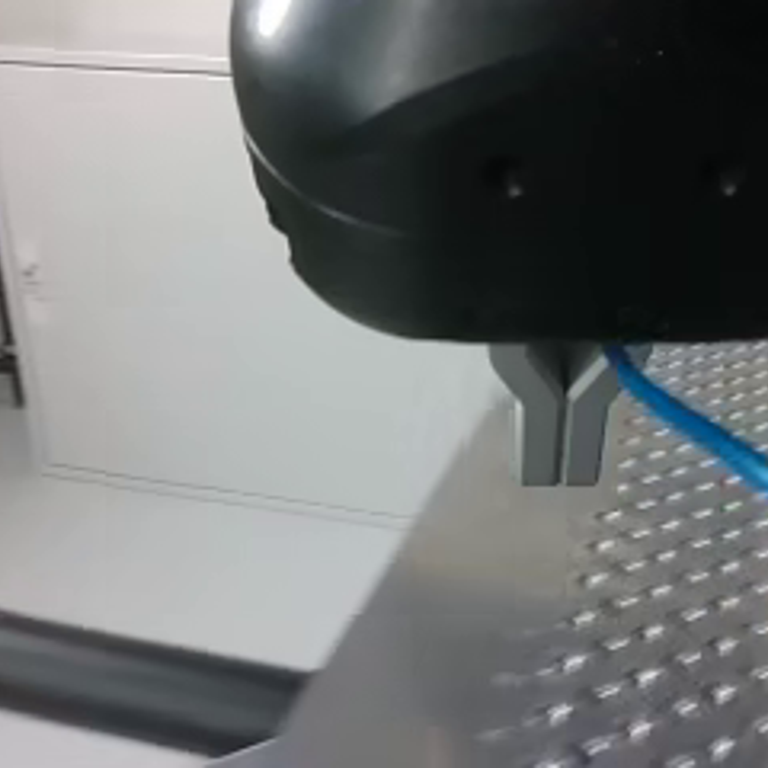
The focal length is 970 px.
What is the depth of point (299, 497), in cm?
159.8
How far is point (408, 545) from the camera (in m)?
0.31
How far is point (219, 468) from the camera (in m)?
1.61
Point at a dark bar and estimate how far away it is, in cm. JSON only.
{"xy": [180, 699], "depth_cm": 29.1}
